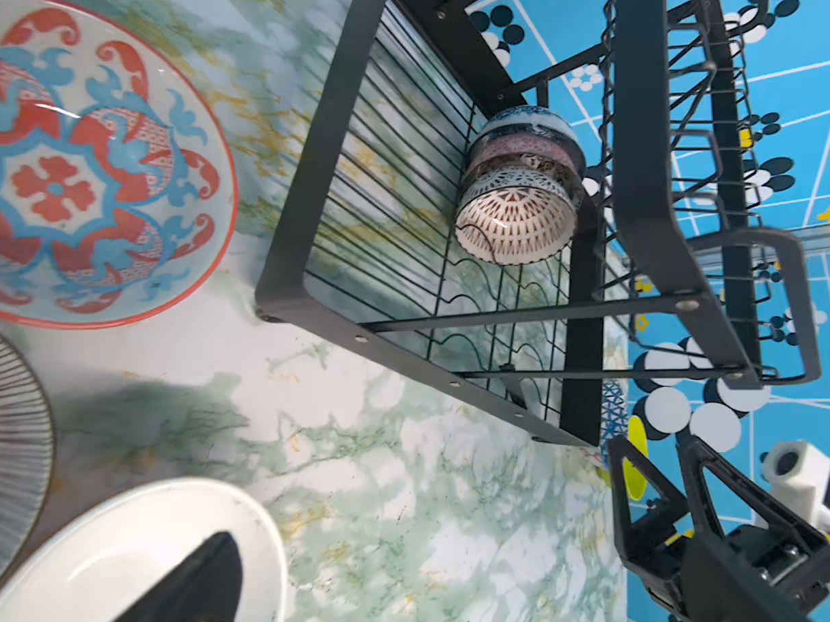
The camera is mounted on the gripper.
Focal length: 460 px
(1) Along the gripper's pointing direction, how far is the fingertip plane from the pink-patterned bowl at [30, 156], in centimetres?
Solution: 14.9 cm
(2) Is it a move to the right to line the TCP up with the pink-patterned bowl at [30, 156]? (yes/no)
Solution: no
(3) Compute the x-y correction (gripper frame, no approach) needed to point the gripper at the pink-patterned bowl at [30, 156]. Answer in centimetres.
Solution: left 19.1 cm / up 4.9 cm
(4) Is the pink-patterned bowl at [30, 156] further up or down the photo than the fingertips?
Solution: up
